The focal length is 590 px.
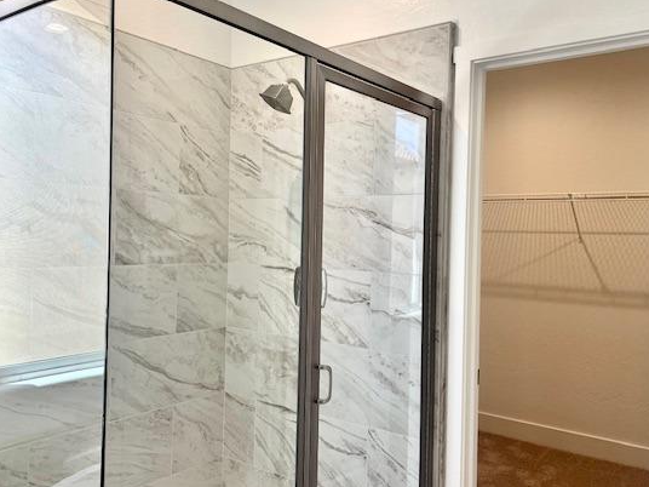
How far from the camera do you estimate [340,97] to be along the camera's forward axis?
181cm

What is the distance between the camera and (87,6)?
1361 mm

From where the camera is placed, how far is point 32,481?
1.80 meters

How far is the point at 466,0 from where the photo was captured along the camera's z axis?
6.96 feet

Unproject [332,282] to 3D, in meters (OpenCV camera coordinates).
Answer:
(0.03, 0.13, 1.88)

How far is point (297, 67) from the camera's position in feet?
5.71

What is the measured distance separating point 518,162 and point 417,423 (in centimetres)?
250

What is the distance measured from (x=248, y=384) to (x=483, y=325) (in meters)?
2.67

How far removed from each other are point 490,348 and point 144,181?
3.26m

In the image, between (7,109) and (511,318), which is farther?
(511,318)

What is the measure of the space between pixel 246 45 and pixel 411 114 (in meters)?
0.68

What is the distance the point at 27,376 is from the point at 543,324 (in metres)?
3.27

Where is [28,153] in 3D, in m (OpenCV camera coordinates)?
(-0.85, -0.26, 1.72)

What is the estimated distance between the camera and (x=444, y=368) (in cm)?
217

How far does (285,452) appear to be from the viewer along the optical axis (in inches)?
73.3

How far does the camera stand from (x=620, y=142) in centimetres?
369

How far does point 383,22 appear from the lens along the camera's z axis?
232 centimetres

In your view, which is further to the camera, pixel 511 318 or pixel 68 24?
pixel 511 318

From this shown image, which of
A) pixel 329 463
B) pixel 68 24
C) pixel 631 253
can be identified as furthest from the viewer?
pixel 631 253

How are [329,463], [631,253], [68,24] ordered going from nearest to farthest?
[68,24] < [329,463] < [631,253]

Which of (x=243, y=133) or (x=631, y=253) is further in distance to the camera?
(x=631, y=253)

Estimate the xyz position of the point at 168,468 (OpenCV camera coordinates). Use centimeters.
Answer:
(-54, 78, 205)

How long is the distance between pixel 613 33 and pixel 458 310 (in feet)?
3.45
